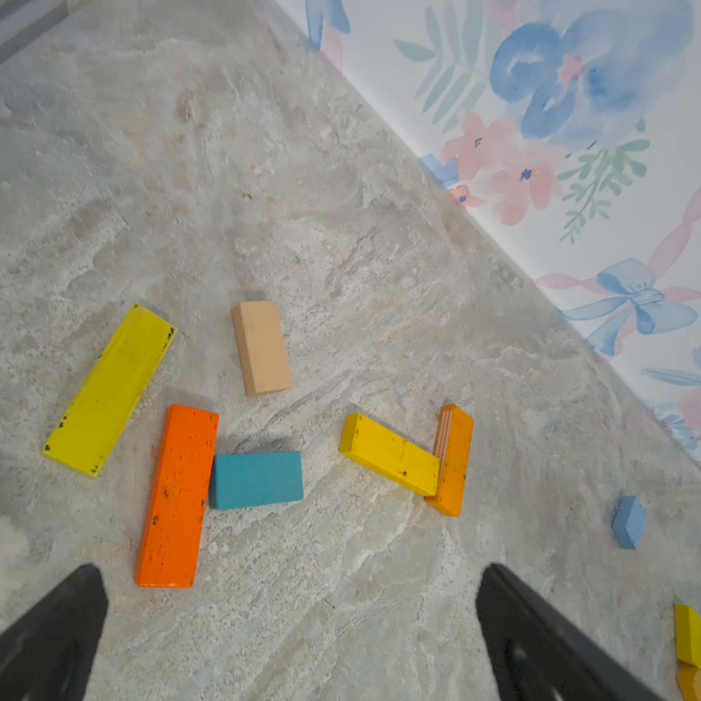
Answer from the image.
Looking at this image, which object is farther from the gripper's fingertips: the bare wood block at (257, 322) or the red-orange block at (167, 548)? -> the bare wood block
Going by the image alone, is the teal block at (253, 480) on the right or the left of the yellow block at (86, 434)? -> right
To get to the yellow block at (86, 434), what vertical direction in the photo does the red-orange block at (167, 548) need to move in? -> up
